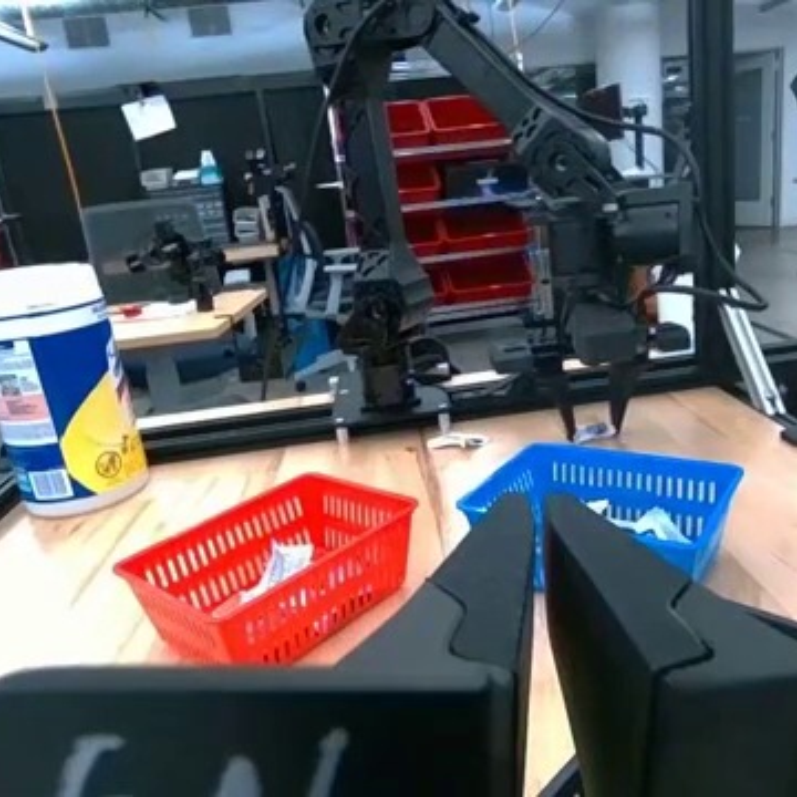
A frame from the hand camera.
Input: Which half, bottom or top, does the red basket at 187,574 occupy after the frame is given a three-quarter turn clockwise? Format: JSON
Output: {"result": "bottom"}
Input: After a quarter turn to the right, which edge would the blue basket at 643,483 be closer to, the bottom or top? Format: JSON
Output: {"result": "bottom"}
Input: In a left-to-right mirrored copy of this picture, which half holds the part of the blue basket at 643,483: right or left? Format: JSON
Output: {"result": "left"}
